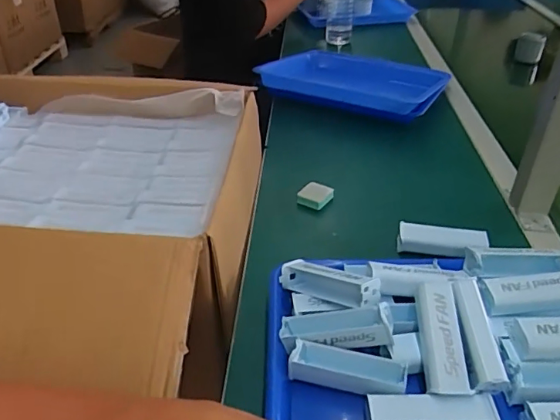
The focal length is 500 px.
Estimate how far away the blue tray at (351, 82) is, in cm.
103.7
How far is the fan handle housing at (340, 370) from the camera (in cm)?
44.3
